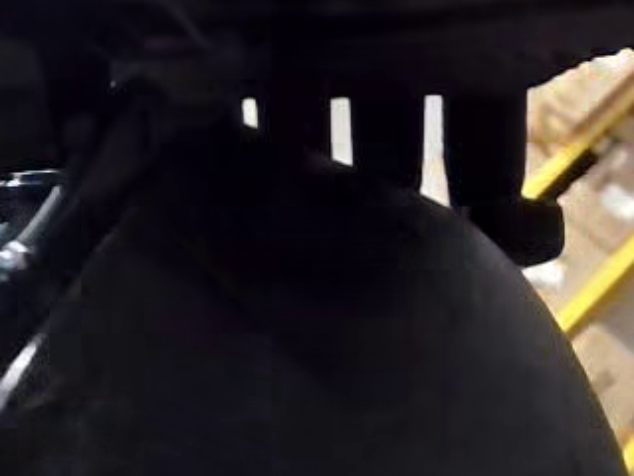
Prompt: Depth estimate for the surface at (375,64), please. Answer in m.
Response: Roughly 0.068 m.

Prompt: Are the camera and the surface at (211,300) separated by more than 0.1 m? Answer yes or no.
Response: No.

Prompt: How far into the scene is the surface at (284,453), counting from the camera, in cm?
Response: Roughly 5.7 cm.

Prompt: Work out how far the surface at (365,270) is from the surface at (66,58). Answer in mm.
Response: Roughly 42 mm.

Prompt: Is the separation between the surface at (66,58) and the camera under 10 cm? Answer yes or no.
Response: Yes.

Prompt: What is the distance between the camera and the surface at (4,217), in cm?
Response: Roughly 6.1 cm.

